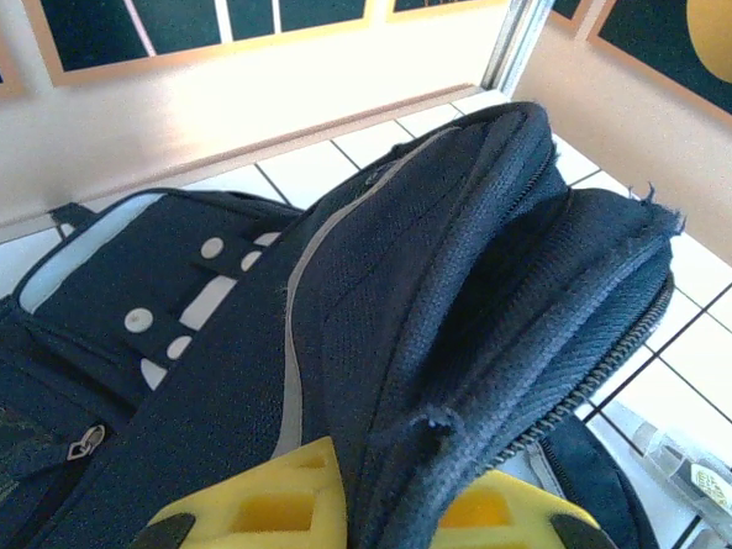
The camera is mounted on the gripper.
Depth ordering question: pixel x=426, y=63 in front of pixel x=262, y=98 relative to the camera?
nope

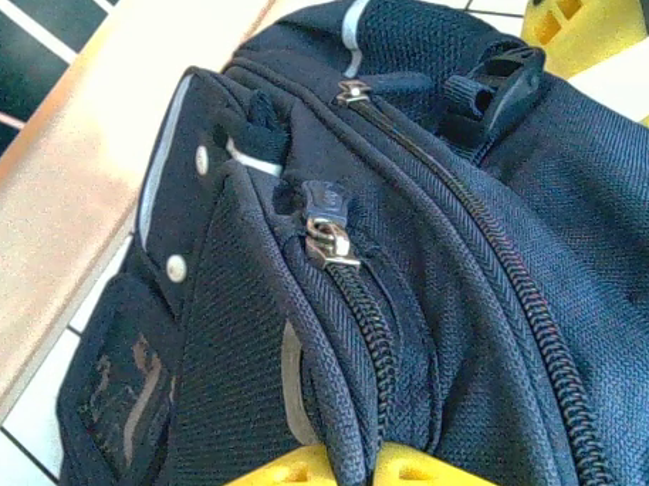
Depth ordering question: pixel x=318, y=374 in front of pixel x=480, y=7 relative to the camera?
yep

